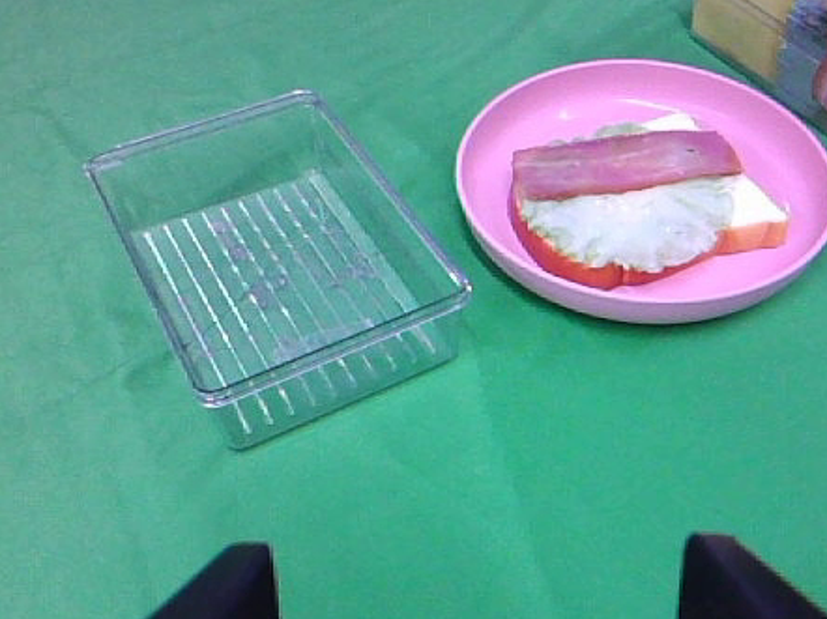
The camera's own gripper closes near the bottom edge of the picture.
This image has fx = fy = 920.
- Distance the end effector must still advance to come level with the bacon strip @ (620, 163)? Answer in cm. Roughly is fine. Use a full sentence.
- Counting only the direction the gripper points, the bacon strip @ (620, 163) is ahead of the jaw tips by 42 cm.
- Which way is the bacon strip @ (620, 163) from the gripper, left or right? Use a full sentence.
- Horizontally, the bacon strip @ (620, 163) is offset from the gripper to the right.
